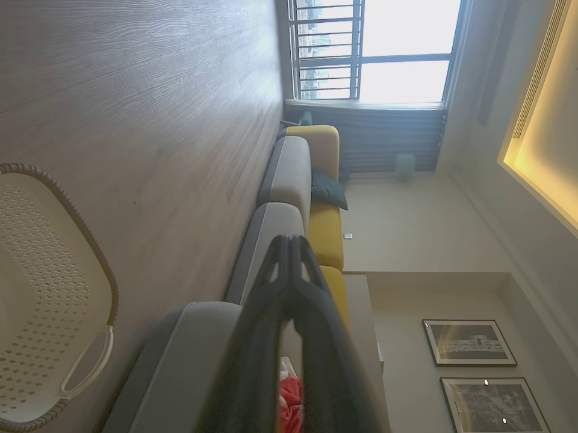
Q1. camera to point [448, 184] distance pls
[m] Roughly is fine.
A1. about 4.05 metres

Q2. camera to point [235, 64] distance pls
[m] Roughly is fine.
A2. about 1.67 metres

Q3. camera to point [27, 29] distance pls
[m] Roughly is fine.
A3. about 0.48 metres

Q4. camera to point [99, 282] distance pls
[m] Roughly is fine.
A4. about 0.49 metres

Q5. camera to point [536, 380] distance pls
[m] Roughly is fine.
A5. about 2.26 metres

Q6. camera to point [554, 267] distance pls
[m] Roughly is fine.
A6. about 2.55 metres

